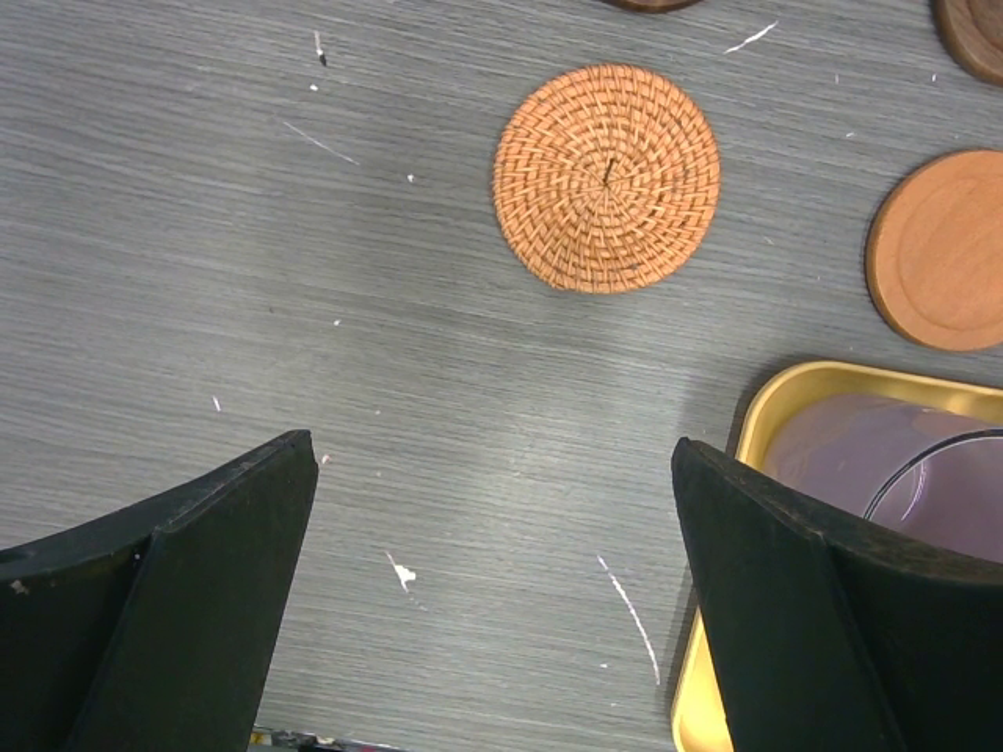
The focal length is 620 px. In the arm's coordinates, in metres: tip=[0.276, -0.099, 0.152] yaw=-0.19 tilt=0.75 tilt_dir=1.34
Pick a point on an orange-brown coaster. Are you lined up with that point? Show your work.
Orange-brown coaster: pixel (934, 243)
Spot straight below the gripper: (483, 376)
Error right in the picture ≈ 0.202 m
Error up in the picture ≈ 0.063 m
Picture right, in the arm's axes = (cos(yaw), sin(yaw)) = (cos(-0.19), sin(-0.19)) = (0.982, -0.189)
Picture up, in the arm's axes = (-sin(yaw), cos(yaw)) = (0.189, 0.982)
Move = error right × picture right + error up × picture up = 0.202 × (0.982, -0.189) + 0.063 × (0.189, 0.982) = (0.210, 0.024) m
New position = tip + move = (0.276, -0.099) + (0.210, 0.024) = (0.486, -0.075) m
Length of the move = √(0.210² + 0.024²) = 0.211 m
Lined up (within 0.02 m)? 0.211 ≥ 0.02, so no
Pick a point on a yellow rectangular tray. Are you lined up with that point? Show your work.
Yellow rectangular tray: pixel (803, 384)
Spot straight below the gripper: (483, 376)
Error right in the picture ≈ 0.146 m
Error up in the picture ≈ 0.000 m
Picture right, in the arm's axes = (cos(yaw), sin(yaw)) = (cos(-0.19), sin(-0.19)) = (0.982, -0.189)
Picture up, in the arm's axes = (-sin(yaw), cos(yaw)) = (0.189, 0.982)
Move = error right × picture right + error up × picture up = 0.146 × (0.982, -0.189) + 0.000 × (0.189, 0.982) = (0.143, -0.028) m
New position = tip + move = (0.276, -0.099) + (0.143, -0.028) = (0.419, -0.127) m
Length of the move = √(0.143² + (-0.028)²) = 0.146 m
Lined up (within 0.02 m)? 0.146 ≥ 0.02, so no
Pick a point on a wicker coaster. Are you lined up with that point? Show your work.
Wicker coaster: pixel (607, 173)
Spot straight below the gripper: (483, 376)
Error right in the picture ≈ 0.053 m
Error up in the picture ≈ 0.091 m
Picture right, in the arm's axes = (cos(yaw), sin(yaw)) = (cos(-0.19), sin(-0.19)) = (0.982, -0.189)
Picture up, in the arm's axes = (-sin(yaw), cos(yaw)) = (0.189, 0.982)
Move = error right × picture right + error up × picture up = 0.053 × (0.982, -0.189) + 0.091 × (0.189, 0.982) = (0.069, 0.079) m
New position = tip + move = (0.276, -0.099) + (0.069, 0.079) = (0.345, -0.020) m
Length of the move = √(0.069² + 0.079²) = 0.105 m
Lined up (within 0.02 m)? 0.105 ≥ 0.02, so no
